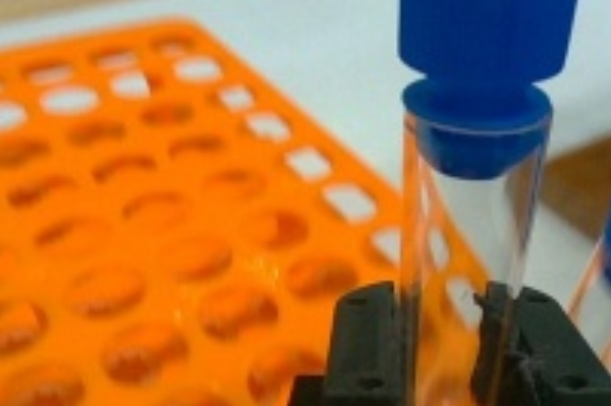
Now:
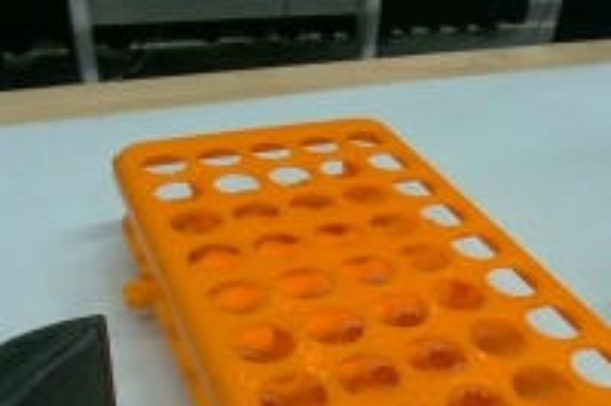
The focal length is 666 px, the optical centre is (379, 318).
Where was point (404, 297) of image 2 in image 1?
[204, 241]
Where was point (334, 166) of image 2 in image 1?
[131, 82]
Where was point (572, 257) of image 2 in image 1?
hidden
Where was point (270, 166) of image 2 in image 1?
[45, 90]
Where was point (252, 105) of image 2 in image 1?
[65, 19]
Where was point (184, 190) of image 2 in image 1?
out of view
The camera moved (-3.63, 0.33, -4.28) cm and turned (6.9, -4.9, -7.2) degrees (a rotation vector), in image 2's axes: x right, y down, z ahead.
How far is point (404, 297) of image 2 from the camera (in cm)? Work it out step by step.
Match in image 1: (204, 241)
Lens distortion: small
With the camera's turn undone = (204, 241) rotated by (-6.9, 4.9, 7.2) degrees = (270, 305)
Parallax in x = 270 − 404 = -134 px
Pixels from centre = 270 − 379 = -109 px
Depth = (focal length × move right − pixels from centre × move ahead) / parallax = (666 × (-3.63) − (-109) × (-4.28)) / (-134) = (-2417.58 − 466.52) / (-134) = -2884.1 / (-134) = 21.5 cm
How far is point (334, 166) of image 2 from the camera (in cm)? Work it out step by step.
Match in image 1: (131, 82)
Lens distortion: small
With the camera's turn undone = (131, 82) rotated by (-6.9, 4.9, 7.2) degrees = (226, 150)
Parallax in x = 226 − 334 = -108 px
Pixels from centre = 226 − 379 = -153 px
Depth = (focal length × move right − pixels from centre × move ahead) / parallax = (666 × (-3.63) − (-153) × (-4.28)) / (-108) = (-2417.58 − 654.84) / (-108) = -3072.42 / (-108) = 28.4 cm
